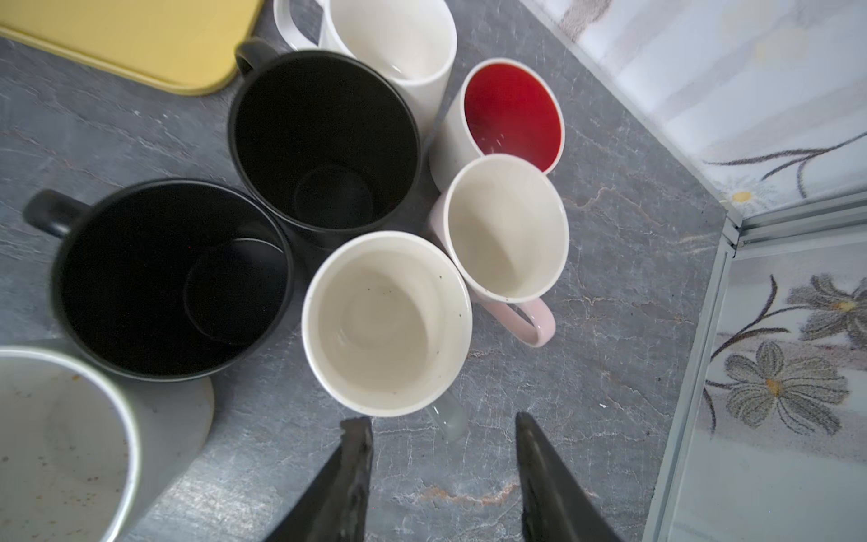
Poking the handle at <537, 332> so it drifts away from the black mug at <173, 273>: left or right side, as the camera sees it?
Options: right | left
left
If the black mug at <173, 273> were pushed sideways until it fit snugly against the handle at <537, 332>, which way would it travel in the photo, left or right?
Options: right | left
right
